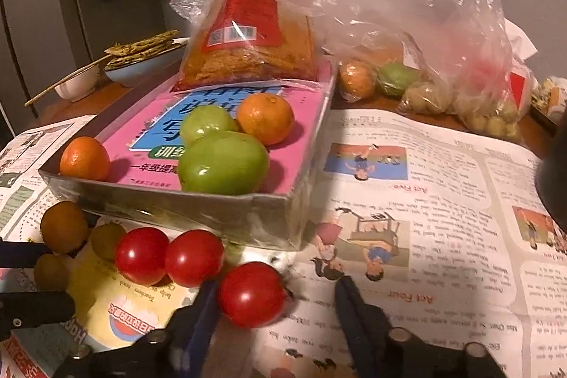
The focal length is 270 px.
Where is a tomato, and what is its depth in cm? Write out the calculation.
Location: (252, 293)
Edge pixels: (240, 264), (264, 326)
Size in pixels = √((264 − 240)² + (326 − 264)²) = 66 px
Actual size ≈ 2.8 cm
Distance from the camera = focal length × actual size / size in pixels = 270 × 2.8 / 66 = 11.5 cm
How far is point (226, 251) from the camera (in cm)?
15.0
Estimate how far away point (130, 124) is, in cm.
25.9
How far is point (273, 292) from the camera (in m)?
0.109
